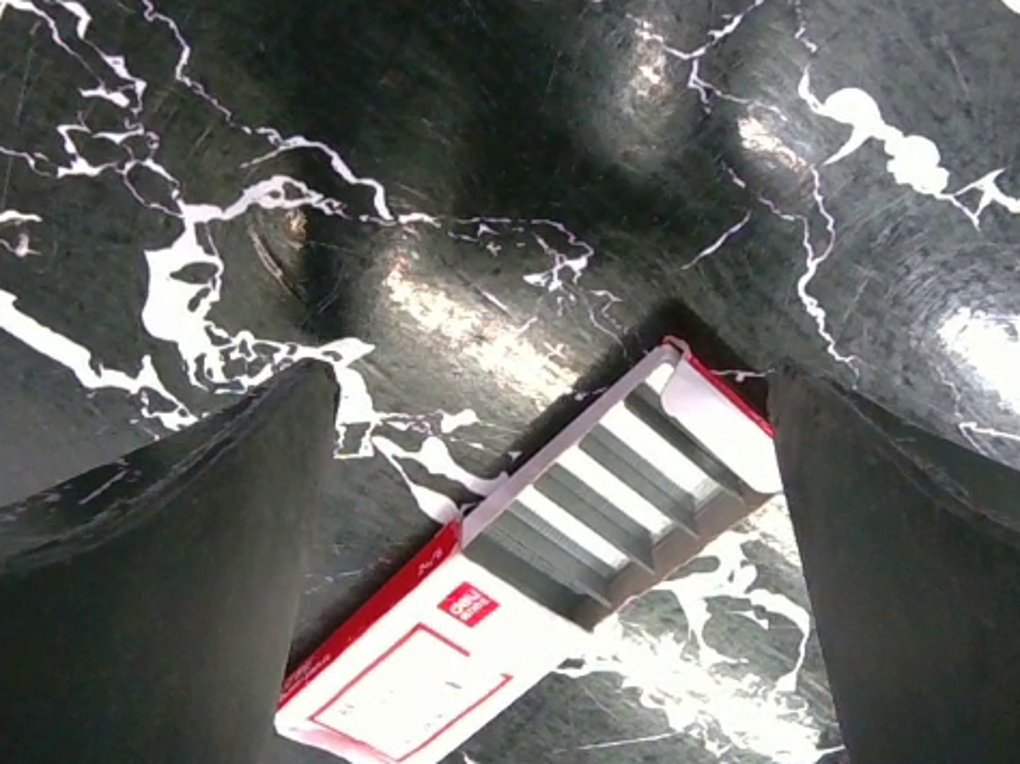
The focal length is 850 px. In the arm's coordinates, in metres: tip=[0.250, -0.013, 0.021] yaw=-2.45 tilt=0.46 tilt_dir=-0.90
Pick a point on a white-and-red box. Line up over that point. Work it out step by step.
White-and-red box: at (450, 644)
Spot straight below the gripper: (555, 346)
Gap right in the picture ~ -0.023 m
Gap up in the picture ~ -0.068 m
Picture right, in the arm's axes = (cos(yaw), sin(yaw)) = (cos(-2.45), sin(-2.45)) = (-0.770, -0.638)
Picture up, in the arm's axes = (-sin(yaw), cos(yaw)) = (0.638, -0.770)
Move = gap right * picture right + gap up * picture up = -0.023 * (-0.770, -0.638) + (-0.068) * (0.638, -0.770) = (-0.026, 0.067) m
New position = tip + move = (0.250, -0.013) + (-0.026, 0.067) = (0.224, 0.054) m
Distance to move = sqrt((-0.026)**2 + 0.067**2) = 0.072 m
Lined up before moving (within 0.02 m)? 0.072 >= 0.02, so no
